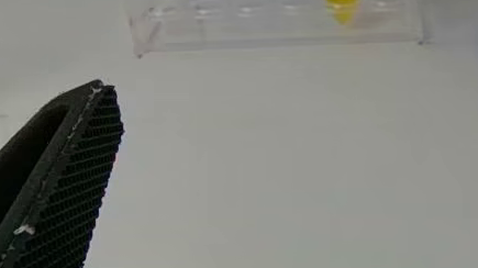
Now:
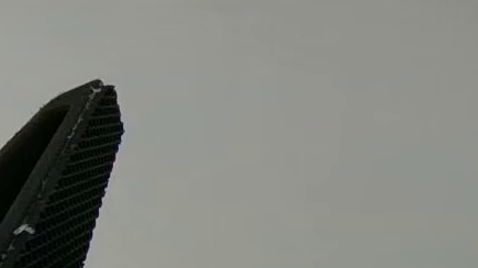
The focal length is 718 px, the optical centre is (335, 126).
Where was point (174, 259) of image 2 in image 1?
out of view
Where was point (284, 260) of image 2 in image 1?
out of view
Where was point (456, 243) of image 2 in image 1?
out of view
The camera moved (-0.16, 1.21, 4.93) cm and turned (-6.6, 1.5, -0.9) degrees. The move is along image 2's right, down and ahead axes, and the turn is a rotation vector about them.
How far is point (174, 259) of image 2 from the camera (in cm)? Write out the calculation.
Match in image 1: out of view, so can't triangulate
Depth ≈ 28.0 cm
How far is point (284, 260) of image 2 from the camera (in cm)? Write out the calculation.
Match in image 1: out of view, so can't triangulate
Depth ≈ 27.9 cm
